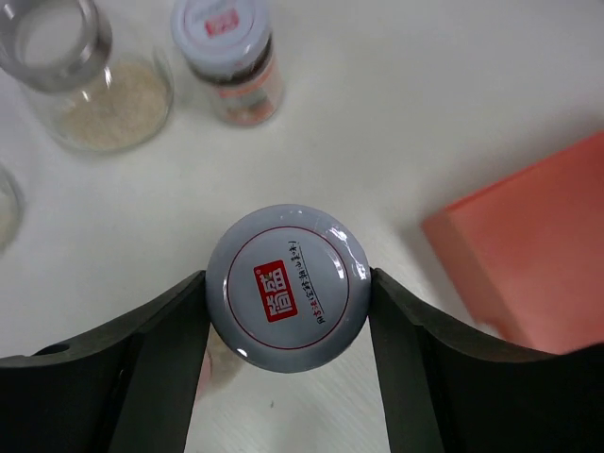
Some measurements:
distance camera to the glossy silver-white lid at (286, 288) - 13.4 cm.
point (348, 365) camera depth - 28.4 cm.
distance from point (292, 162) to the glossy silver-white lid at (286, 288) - 19.0 cm.
